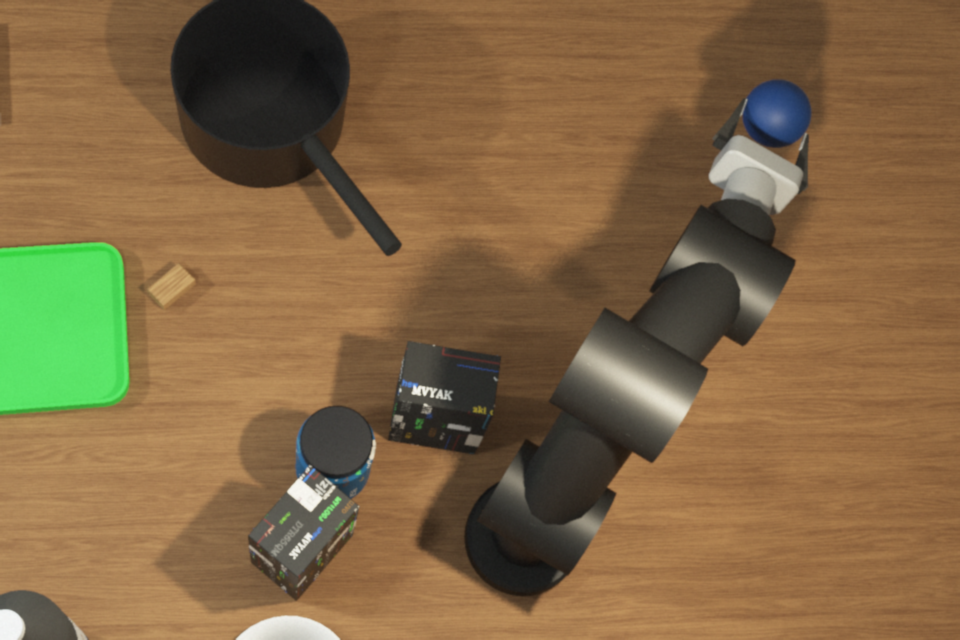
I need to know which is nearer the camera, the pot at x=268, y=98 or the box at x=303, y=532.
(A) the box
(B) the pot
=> (A)
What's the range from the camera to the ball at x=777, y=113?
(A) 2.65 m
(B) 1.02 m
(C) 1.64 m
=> (C)
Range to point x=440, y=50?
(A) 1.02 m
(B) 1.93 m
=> (B)
